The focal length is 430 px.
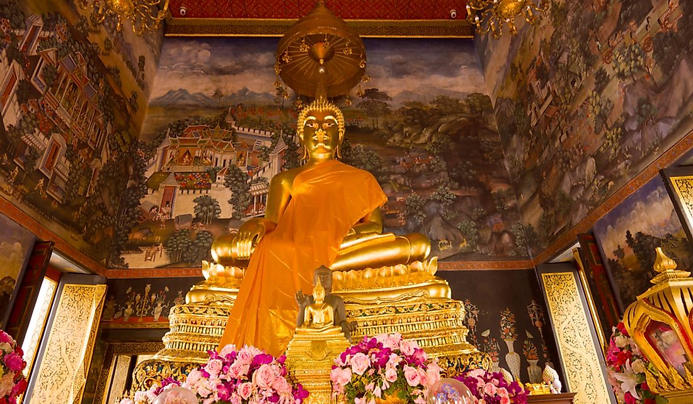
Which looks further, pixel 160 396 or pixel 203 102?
pixel 203 102

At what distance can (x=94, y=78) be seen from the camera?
5559 millimetres

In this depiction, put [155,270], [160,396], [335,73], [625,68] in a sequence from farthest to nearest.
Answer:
[335,73], [155,270], [625,68], [160,396]

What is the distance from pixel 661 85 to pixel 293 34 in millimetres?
4224

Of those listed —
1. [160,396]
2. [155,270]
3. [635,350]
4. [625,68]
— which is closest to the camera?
[160,396]

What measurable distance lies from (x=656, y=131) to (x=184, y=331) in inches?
165

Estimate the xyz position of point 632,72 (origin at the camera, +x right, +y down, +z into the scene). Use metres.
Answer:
(2.63, -1.19, 3.98)

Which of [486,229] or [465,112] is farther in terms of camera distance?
[465,112]

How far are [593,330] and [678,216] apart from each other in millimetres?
2146

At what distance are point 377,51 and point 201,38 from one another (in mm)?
3149

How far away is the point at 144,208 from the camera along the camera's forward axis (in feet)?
19.8

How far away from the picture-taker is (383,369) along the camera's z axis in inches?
85.8

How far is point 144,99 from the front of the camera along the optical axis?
689cm

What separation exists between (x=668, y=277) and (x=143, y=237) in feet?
18.5

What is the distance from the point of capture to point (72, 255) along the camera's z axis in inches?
193

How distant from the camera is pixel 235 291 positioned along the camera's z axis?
361 cm

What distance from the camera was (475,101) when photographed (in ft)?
23.4

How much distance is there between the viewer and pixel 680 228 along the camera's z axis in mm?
3361

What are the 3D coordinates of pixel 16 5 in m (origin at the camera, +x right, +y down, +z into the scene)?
(-3.22, -1.92, 4.23)

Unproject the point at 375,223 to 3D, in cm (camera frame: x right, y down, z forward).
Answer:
(31, 23, 459)

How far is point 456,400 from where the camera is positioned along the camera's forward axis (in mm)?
1873

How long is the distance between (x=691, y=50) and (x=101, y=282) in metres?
6.38
